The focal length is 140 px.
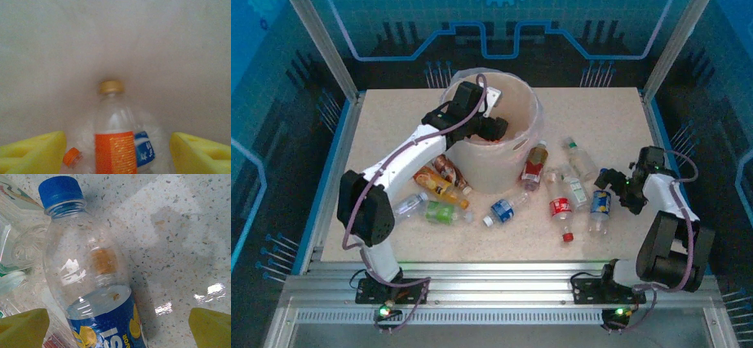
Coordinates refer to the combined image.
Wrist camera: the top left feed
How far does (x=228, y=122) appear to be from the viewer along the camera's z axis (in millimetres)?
144

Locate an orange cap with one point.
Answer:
(71, 156)

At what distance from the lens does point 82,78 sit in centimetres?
19.3

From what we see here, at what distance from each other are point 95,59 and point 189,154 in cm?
13.7

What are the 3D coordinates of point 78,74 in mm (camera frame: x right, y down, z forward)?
(-49, -16, 183)

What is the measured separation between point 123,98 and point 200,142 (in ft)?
0.496

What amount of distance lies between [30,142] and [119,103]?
14.6cm

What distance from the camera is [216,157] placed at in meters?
0.070

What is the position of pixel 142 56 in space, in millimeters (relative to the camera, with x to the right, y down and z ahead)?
(32, -36, 170)

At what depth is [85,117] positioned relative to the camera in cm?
28.0

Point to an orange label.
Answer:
(114, 150)

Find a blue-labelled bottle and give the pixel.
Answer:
(145,149)

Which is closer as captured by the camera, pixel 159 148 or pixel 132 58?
pixel 132 58

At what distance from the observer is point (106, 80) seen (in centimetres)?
22.0

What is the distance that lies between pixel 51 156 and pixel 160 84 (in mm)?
164

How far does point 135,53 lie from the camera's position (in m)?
0.166

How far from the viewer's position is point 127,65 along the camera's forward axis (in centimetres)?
18.8

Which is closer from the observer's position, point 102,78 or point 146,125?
point 102,78

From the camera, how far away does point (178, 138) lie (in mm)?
81

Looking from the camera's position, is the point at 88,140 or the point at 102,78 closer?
the point at 102,78
